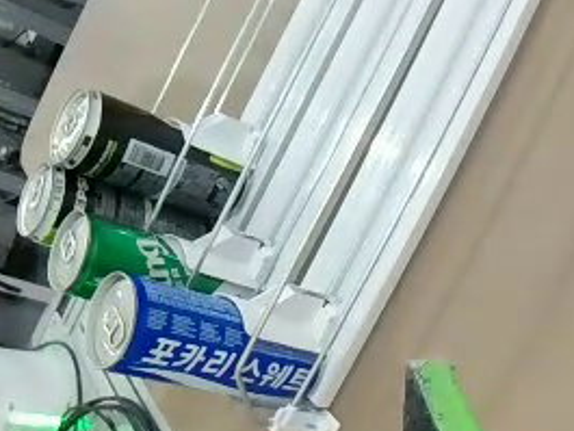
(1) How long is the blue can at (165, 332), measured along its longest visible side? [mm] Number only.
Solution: 131
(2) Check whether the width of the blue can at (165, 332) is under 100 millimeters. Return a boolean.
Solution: True
